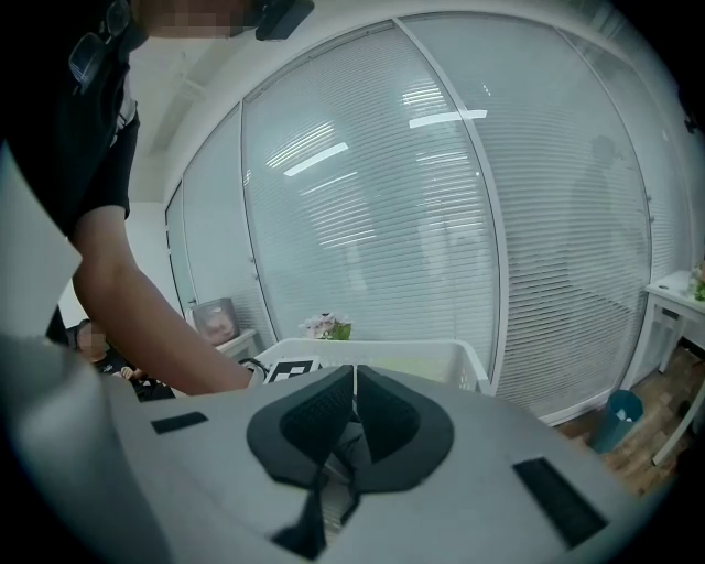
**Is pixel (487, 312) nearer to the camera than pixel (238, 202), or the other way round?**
pixel (487, 312)

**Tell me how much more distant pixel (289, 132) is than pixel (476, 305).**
11.1 cm

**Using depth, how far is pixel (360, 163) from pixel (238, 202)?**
76.3 cm

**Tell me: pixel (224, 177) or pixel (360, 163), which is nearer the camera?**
pixel (360, 163)

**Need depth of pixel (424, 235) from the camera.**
55.8 cm

